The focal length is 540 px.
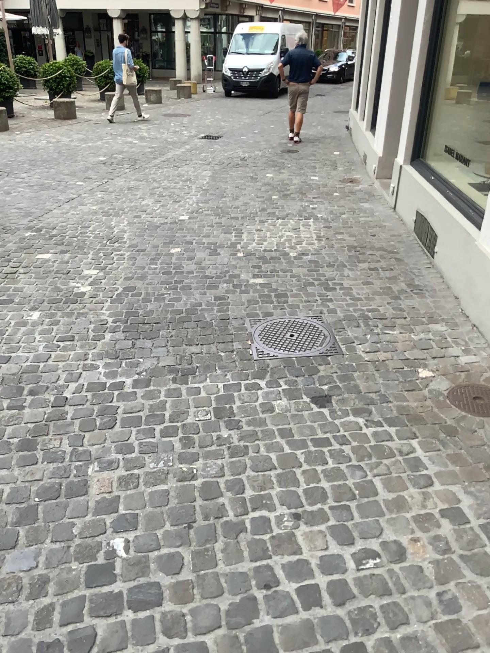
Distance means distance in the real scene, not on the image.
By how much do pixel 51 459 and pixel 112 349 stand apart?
0.95 metres

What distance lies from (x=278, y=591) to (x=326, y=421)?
943mm

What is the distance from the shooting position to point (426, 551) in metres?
1.85

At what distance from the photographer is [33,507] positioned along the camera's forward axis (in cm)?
202

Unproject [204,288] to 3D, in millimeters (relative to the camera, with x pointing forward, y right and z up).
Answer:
(3918, -288, 225)

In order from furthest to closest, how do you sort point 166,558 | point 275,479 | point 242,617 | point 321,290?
point 321,290, point 275,479, point 166,558, point 242,617

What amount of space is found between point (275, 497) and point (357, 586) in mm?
459

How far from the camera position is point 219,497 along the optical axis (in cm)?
208

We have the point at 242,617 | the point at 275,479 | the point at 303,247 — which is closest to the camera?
the point at 242,617

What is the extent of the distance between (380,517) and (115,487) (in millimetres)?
1019

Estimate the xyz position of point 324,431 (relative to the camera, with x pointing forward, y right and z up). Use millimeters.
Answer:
(2453, 363, -506)

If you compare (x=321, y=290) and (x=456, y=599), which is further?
(x=321, y=290)

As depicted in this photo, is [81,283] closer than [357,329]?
No

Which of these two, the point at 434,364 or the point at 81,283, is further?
the point at 81,283

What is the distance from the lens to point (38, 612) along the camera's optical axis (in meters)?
1.66

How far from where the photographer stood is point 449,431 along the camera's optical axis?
2.45 m

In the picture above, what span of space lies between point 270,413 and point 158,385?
62 centimetres

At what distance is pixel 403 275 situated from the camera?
410 cm

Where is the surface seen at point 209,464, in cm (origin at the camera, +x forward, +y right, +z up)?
(225, -14, -60)

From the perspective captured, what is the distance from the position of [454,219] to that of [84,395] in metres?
2.83

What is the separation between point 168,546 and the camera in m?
1.87

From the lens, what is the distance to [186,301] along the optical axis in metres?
3.72

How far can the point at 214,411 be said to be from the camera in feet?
8.50
